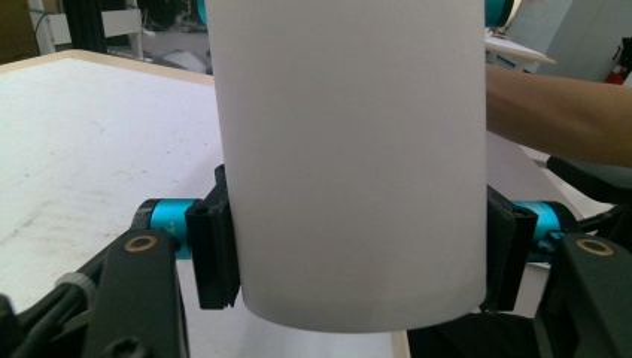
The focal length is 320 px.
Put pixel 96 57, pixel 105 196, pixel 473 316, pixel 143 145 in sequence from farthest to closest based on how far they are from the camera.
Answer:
pixel 96 57, pixel 473 316, pixel 143 145, pixel 105 196

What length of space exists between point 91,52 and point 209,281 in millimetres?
654

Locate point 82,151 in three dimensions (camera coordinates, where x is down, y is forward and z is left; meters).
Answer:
(-0.027, 0.312, 0.227)

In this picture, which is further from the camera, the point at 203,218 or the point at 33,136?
the point at 33,136

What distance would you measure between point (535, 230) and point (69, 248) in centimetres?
26.2

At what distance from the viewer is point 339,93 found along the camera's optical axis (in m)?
0.064

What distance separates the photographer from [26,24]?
1887 mm

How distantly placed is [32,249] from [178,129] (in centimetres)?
20.6

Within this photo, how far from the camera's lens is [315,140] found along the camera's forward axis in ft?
0.215

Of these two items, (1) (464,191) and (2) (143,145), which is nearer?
(1) (464,191)

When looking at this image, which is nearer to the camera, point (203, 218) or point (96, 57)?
point (203, 218)

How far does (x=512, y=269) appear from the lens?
0.079 meters

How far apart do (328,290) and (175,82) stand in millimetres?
529

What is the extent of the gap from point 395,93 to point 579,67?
17.387ft

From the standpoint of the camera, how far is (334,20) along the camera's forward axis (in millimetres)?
62

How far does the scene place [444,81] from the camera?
0.067 meters

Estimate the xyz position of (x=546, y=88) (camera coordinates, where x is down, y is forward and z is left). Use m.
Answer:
(-0.086, 0.308, -0.221)

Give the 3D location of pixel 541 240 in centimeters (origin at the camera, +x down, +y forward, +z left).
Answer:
(1.5, 7.9, -5.6)

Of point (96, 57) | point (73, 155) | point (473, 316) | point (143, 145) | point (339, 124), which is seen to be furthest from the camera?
point (96, 57)

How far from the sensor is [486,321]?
1.239 ft

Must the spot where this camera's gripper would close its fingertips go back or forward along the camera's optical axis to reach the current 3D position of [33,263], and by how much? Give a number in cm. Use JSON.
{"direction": "forward", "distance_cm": 8.8}

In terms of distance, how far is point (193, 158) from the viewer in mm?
337

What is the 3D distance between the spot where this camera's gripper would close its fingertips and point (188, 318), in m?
0.137

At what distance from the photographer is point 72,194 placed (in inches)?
10.20

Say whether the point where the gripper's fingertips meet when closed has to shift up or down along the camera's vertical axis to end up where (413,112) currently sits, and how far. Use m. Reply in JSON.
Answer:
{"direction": "up", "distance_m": 0.021}

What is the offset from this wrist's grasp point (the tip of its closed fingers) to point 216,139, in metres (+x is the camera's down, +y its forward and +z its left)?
(-0.054, 0.268, 0.127)

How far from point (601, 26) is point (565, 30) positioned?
0.384 meters
